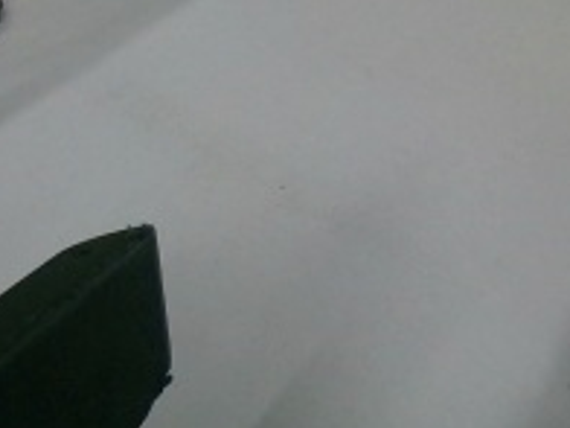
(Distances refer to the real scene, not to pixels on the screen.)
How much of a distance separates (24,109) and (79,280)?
0.395 ft

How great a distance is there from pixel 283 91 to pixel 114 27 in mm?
55

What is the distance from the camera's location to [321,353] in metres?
0.132

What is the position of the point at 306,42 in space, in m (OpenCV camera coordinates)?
(0.007, -0.052, 0.195)

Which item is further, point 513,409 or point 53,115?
point 53,115

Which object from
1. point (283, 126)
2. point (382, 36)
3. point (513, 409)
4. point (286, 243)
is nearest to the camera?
point (513, 409)

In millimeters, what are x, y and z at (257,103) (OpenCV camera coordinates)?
(-7, -30, 178)

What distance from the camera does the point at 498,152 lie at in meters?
0.166

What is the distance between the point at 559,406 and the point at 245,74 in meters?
0.122

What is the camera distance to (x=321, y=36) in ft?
0.646

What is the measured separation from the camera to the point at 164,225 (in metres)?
0.153

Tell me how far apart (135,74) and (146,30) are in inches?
0.78

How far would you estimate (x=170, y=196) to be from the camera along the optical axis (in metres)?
0.158

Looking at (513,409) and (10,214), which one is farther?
(10,214)

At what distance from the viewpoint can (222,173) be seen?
6.41 inches

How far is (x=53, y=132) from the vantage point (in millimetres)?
172

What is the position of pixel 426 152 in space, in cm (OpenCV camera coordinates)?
(3.8, -1.6, 16.6)

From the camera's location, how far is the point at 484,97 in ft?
0.591

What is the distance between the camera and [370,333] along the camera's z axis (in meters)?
0.135

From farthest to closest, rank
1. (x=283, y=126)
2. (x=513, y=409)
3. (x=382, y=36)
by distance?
(x=382, y=36) > (x=283, y=126) > (x=513, y=409)

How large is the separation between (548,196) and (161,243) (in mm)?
96

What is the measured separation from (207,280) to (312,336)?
0.026 meters

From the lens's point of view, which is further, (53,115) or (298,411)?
(53,115)
